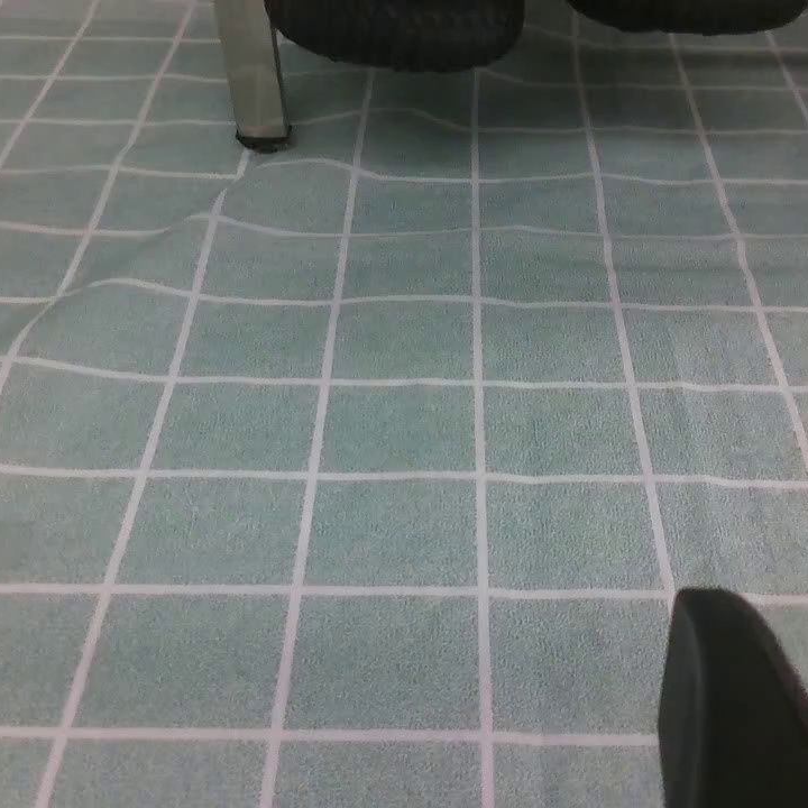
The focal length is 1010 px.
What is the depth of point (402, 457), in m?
0.291
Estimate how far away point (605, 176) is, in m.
0.395
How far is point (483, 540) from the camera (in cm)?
26.9
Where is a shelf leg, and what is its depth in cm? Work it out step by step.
Pixel: (254, 72)
Edges: (226, 78), (280, 69)
Size in the image = sqrt((280 - 226)**2 + (78 - 69)**2) = 55 px
Physical size ~ 2.1 cm
Depth = focal length * physical size / size in the image = 1010 * 2.1 / 55 = 38.6 cm
